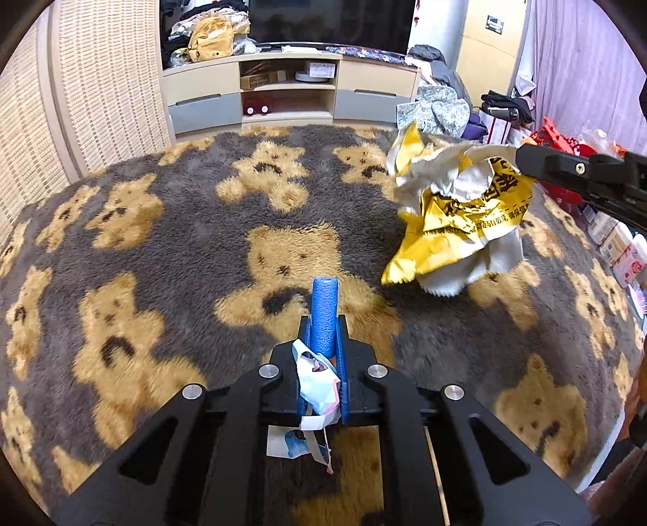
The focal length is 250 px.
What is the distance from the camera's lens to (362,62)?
990 mm

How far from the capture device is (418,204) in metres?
0.131

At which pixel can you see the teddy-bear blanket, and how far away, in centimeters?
[170,251], 17.1 centimeters

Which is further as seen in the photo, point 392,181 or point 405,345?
point 392,181

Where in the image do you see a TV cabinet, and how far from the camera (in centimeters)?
(291,93), 117.1 centimeters

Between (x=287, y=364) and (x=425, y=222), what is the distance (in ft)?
0.316

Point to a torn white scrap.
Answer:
[291, 445]

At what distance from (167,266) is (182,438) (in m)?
0.149

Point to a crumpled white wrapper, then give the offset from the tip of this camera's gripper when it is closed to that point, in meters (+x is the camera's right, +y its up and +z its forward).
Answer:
(318,384), offset (-0.002, -0.006, -0.056)

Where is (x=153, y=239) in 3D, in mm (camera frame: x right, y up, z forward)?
(-146, 18, 177)

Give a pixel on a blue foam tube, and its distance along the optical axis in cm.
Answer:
(324, 312), 10.9 cm

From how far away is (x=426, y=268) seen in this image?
0.117 meters

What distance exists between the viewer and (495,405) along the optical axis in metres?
0.112

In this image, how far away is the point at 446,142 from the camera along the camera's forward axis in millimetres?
366

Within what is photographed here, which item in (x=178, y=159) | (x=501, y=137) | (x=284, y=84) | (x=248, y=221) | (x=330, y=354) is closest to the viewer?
(x=330, y=354)

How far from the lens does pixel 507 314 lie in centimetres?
15.6

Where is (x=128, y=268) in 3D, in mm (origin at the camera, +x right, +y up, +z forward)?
(-158, -6, 156)

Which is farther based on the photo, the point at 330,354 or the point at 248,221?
the point at 248,221

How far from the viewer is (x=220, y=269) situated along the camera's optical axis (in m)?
0.164

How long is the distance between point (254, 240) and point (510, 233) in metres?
0.174

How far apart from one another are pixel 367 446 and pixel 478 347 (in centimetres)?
9.9

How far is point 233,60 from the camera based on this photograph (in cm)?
87.1
